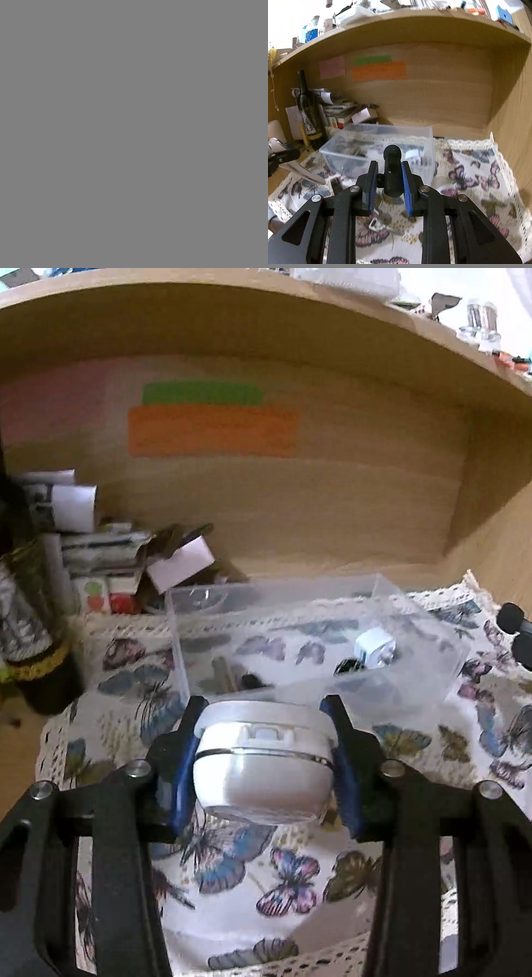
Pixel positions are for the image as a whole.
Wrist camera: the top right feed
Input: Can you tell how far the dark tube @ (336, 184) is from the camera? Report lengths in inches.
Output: About 9.5in
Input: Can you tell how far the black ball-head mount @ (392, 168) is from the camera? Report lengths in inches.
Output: About 4.3in
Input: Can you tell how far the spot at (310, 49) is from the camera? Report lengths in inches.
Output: About 8.5in
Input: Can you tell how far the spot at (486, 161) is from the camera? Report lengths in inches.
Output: About 11.8in
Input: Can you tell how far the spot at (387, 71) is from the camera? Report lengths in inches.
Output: About 15.6in
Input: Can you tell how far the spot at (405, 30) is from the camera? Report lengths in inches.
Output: About 8.6in
